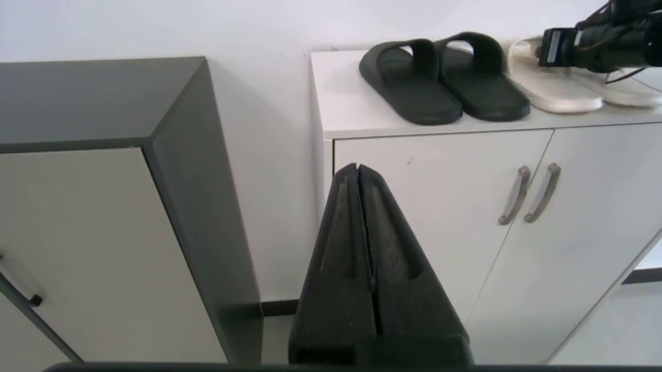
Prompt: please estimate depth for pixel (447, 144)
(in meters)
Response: Looks like 0.33 m.

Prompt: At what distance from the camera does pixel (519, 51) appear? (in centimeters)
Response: Its depth is about 40 cm.

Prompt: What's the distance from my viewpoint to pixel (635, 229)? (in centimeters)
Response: Around 46 cm.

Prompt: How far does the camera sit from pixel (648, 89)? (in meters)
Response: Its depth is about 0.34 m.

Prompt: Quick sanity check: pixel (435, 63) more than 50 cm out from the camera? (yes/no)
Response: No

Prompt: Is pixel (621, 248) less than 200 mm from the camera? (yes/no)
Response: No

